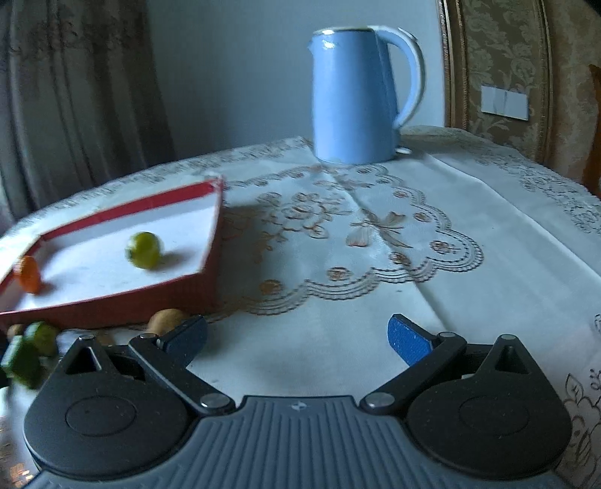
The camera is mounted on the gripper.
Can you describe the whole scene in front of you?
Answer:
I see a table covered with a pale cloth with floral embroidery, and a blue jug stands toward the back. On the left is a shallow red-edged box with a white inside, holding a round green item and an orange one, with more small items beside it. Behind the table are a dark curtain, a plain wall and a patterned wall panel with a white switch plate, and my black gripper is at the bottom of the view.
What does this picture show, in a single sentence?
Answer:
It shows my open gripper over a table with an embroidered cloth, a shallow red-edged box with small colorful items in and around it, and a blue jug at the back.
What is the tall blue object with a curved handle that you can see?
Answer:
It is a blue jug.
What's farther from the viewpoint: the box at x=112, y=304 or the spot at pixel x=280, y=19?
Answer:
The spot at pixel x=280, y=19
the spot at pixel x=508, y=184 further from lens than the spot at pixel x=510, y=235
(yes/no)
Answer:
Yes
